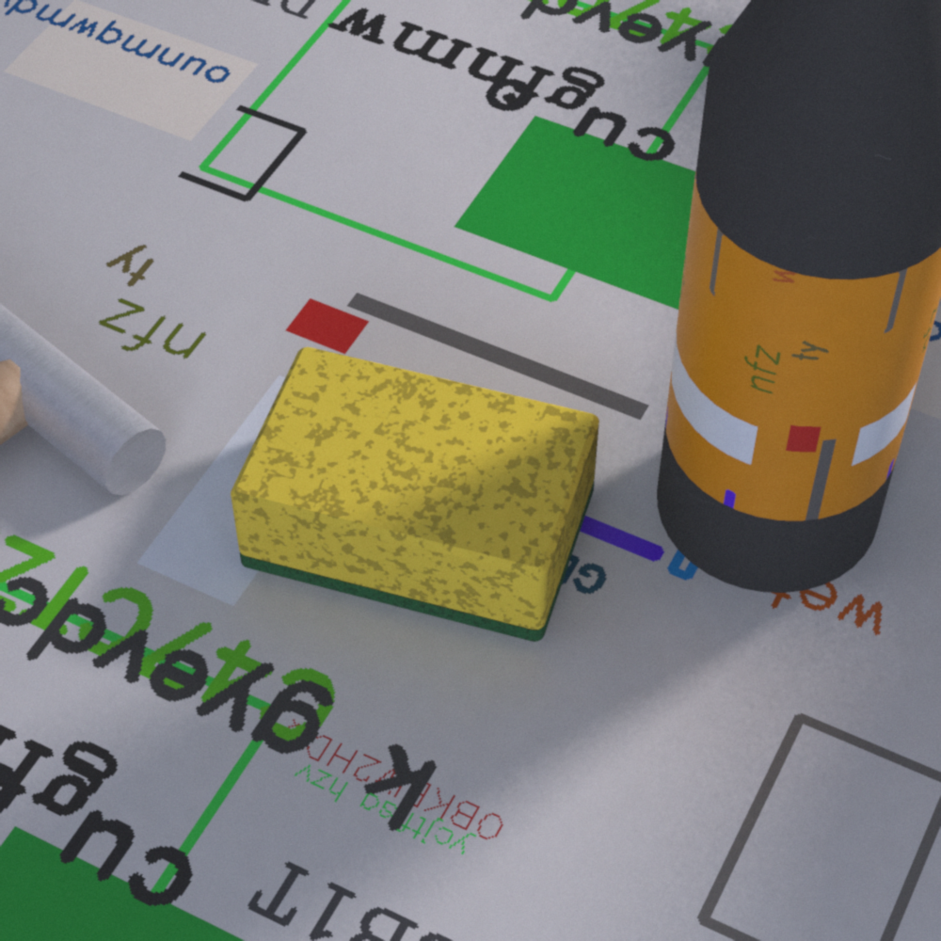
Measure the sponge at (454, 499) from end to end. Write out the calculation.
True span ≈ 11.0 cm
Endpoints: (253, 447), (579, 532)
Span in pixels = √((579 - 253)² + (532 - 447)²) = 337 px
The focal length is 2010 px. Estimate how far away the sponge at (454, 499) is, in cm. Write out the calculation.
Depth = focal length × true span / span in pixels = 2010 × 11.0 / 337 = 65.6 cm
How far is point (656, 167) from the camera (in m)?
0.790
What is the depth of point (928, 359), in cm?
72.8
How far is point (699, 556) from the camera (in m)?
0.666
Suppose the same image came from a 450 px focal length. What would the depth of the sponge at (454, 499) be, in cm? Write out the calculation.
Depth = focal length × true span / span in pixels = 450 × 11.0 / 337 = 14.7 cm
